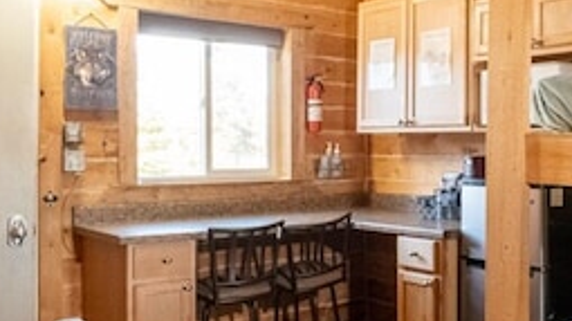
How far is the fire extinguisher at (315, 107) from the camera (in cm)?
463.7
